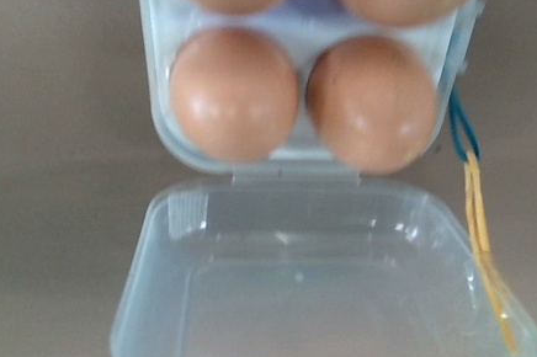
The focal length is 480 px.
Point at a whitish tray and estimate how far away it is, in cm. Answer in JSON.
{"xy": [310, 12], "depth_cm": 13.9}
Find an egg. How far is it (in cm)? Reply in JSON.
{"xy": [235, 94], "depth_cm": 13.2}
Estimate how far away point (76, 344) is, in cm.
27.6
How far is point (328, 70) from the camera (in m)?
0.141
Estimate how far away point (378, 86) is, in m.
0.136
